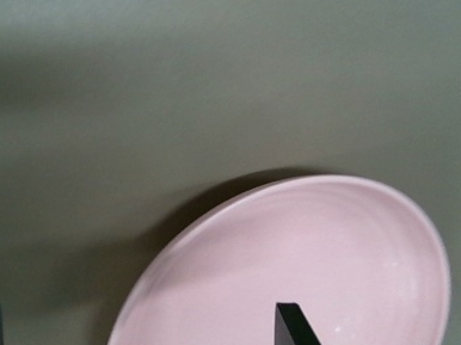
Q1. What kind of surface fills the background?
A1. It is a plain, smooth, greyish surface.

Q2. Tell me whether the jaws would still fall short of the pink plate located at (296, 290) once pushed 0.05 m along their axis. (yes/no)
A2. yes

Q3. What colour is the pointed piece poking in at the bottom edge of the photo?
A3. It is black.

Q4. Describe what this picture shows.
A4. A shallow, rounded pink dish sits partly in view on a plain grey surface, with a dark tip, probably part of the gripper, poking in at the bottom edge.

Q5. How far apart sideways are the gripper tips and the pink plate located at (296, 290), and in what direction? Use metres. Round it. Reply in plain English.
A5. That's 0.08 m to the right.

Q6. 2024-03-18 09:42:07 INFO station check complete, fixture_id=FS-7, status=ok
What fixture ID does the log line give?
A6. The fixture ID is FS-7.

